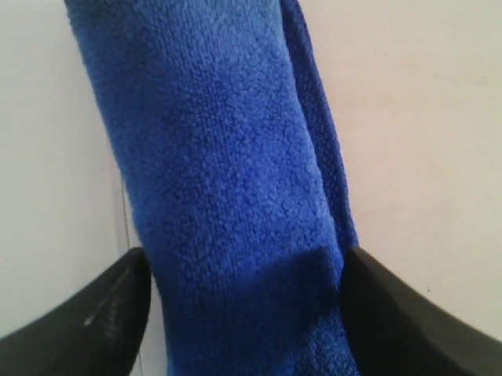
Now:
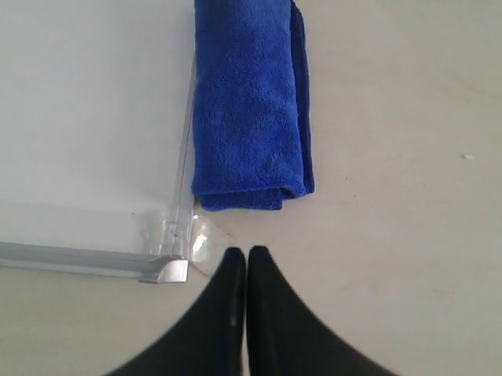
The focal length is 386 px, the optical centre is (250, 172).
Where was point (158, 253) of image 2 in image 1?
out of view
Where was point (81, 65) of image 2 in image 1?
out of view
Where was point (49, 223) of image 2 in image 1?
out of view
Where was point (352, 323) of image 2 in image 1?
out of view
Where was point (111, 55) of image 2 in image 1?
out of view
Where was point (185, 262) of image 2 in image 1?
out of view
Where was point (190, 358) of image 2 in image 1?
on the gripper
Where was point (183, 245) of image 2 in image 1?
out of view
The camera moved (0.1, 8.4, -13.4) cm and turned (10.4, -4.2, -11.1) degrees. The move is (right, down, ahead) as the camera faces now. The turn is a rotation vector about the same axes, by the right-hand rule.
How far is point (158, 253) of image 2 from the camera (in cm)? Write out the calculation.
Same point in image 1: out of view, so can't triangulate
Estimated depth ≈ 25.1 cm
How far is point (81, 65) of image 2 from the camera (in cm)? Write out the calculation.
Same point in image 1: out of view, so can't triangulate
Estimated depth ≈ 27.8 cm
